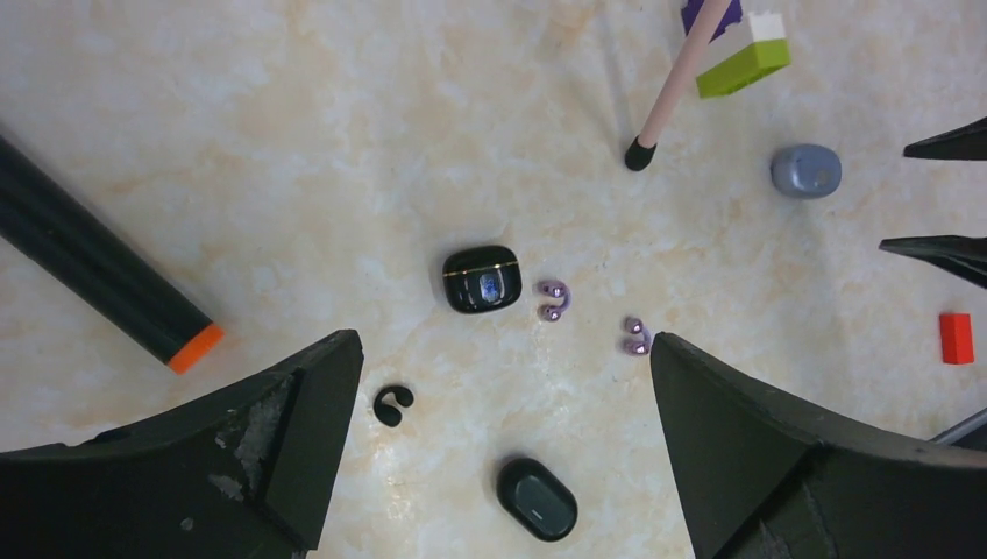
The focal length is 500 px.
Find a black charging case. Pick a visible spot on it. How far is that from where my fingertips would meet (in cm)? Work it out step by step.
Where the fingertips would meet: pixel (501, 345), depth ≈ 14.9 cm
Black charging case: pixel (535, 497), depth ≈ 34.0 cm
Forward = object depth − fingertip depth = 34.0 − 14.9 = 19.1 cm
Right of the fingertips ≈ 2.3 cm
Down from the fingertips ≈ 12.9 cm
Total distance = √(forward² + right² + down²) = √(19.1² + 2.3² + 12.9²) = 23.2 cm
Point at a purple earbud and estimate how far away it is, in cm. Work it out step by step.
Location: (553, 288)
Opposite edges: (554, 280), (555, 320)
Size in the image = √((555 − 554)² + (320 − 280)²) = 40 px
Actual size ≈ 2.9 cm
Depth = focal length × actual size / size in the image = 500 × 2.9 / 40 = 36.2 cm
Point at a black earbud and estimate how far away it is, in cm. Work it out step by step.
Location: (389, 414)
Opposite edges: (380, 421), (402, 387)
Size in the image = √((402 − 380)² + (421 − 387)²) = 40 px
Actual size ≈ 2.5 cm
Depth = focal length × actual size / size in the image = 500 × 2.5 / 40 = 31.2 cm
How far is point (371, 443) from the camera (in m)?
0.33
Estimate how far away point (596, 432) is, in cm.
38.2
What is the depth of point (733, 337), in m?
0.43
